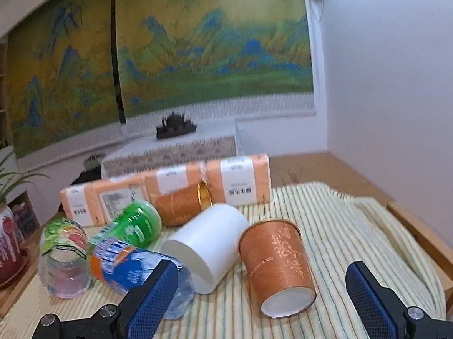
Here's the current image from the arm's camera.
The breadth of the brown paper cup near (271,249) is about 5.8cm.
Of the green bottle near (136,226) and the white cup near (205,244), the more remote from the camera is the green bottle.
